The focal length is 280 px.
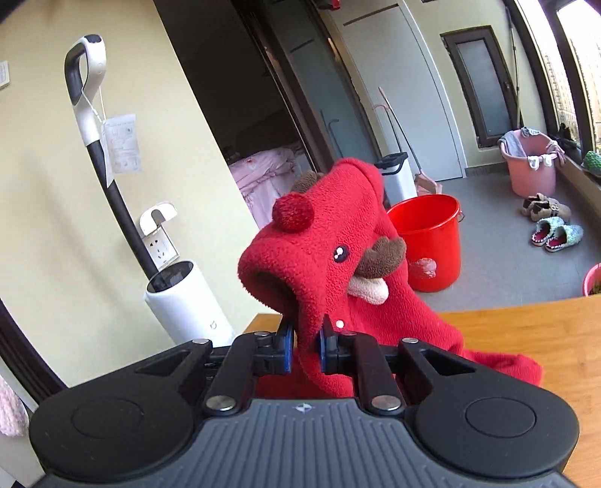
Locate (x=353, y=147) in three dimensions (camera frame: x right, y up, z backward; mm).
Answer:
(422, 913, -2228)

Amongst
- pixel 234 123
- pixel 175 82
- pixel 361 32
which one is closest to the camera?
pixel 175 82

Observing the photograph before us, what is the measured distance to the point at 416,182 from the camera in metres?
1.957

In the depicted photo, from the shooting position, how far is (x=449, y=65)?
1.532 metres

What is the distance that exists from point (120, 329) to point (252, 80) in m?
2.152

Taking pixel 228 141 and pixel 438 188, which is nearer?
pixel 438 188

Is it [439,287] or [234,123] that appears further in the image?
[234,123]

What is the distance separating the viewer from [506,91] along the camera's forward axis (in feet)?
4.578

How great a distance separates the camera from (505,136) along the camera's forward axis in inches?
56.05

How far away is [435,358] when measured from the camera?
77 millimetres

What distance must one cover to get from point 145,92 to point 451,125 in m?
2.065

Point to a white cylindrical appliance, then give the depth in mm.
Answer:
[184, 304], 438 mm

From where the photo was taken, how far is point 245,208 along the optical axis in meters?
0.906

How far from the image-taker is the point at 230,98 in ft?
6.877

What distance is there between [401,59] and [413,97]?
12.76 inches

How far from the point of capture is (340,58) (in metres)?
1.856

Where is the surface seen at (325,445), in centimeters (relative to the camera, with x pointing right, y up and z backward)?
(0.4, -3.8, -4.6)

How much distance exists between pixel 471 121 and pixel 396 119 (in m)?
0.637

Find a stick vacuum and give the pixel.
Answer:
(94,124)
